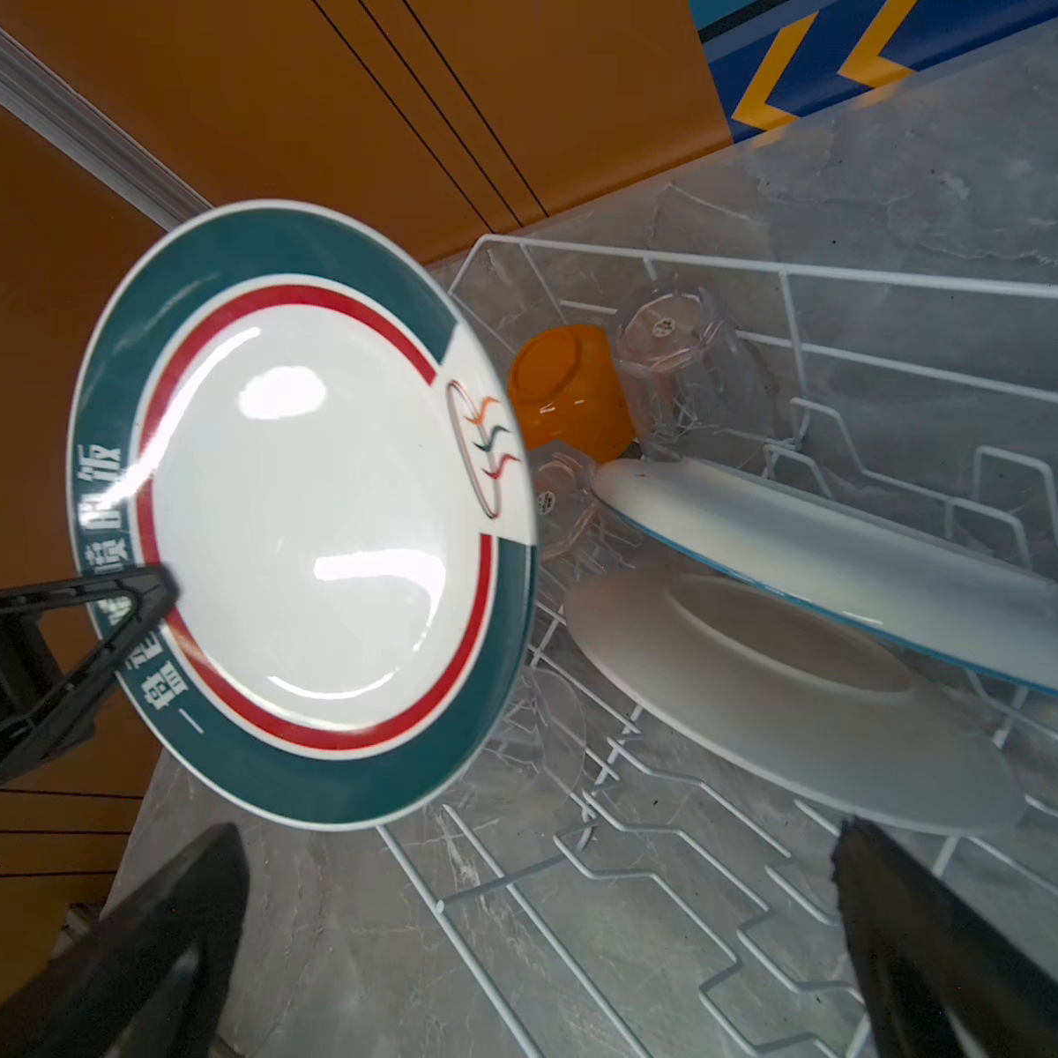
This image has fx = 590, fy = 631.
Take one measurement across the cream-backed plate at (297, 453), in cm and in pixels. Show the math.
Physical size ≈ 19.5 cm
Edges: (194, 220), (413, 807)
Size in the image = sqrt((413 - 194)^2 + (807 - 220)^2) = 627 px
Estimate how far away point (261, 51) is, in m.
0.55
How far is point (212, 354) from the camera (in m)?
0.22
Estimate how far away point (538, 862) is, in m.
0.37
